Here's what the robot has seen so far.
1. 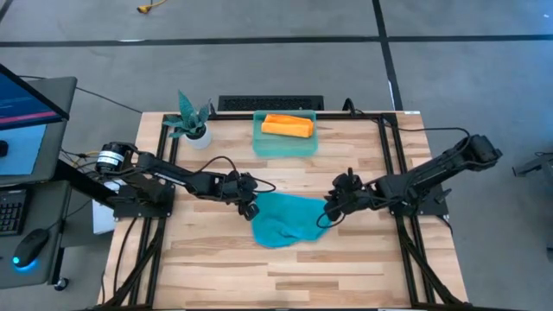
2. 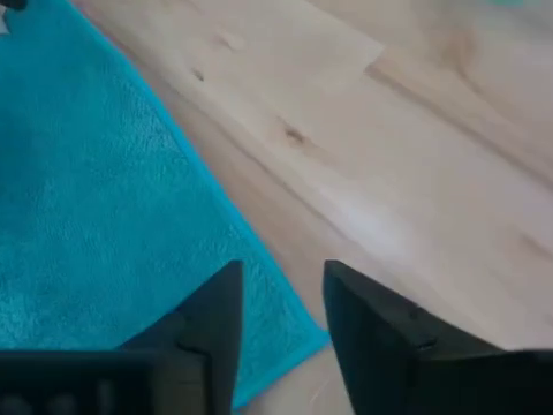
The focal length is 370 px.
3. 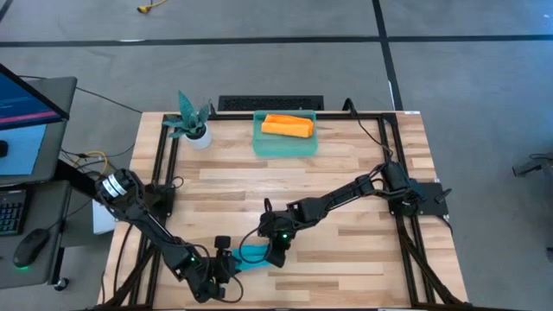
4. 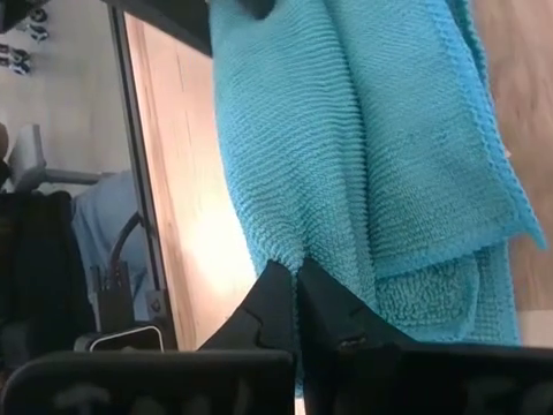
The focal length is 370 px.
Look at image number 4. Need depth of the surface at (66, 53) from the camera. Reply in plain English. I'd say 57.0in.
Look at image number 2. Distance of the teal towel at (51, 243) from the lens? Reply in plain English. Roughly 7.9in from the viewpoint.
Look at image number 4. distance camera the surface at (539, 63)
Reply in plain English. Estimated at 4.3in.
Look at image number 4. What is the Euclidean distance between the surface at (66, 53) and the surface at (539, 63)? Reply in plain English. Around 68.2in, point to point.
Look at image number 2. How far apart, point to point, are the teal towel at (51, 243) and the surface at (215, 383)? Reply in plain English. I'd say 7.1in.
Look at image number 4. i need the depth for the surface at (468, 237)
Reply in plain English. It's roughly 4.3in from the lens.
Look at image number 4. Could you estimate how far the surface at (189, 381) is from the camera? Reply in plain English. Roughly 1.4in.
